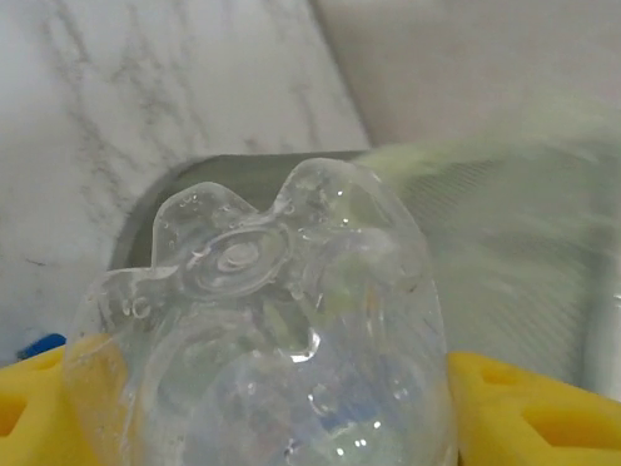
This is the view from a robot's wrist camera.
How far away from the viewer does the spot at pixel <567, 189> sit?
roughly 18.0 cm
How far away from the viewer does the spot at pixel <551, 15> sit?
roughly 45.6 cm
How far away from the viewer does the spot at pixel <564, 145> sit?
roughly 18.0 cm
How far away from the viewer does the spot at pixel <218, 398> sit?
roughly 8.3 cm
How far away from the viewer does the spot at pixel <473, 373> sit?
roughly 8.2 cm
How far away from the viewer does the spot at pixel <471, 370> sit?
roughly 8.3 cm
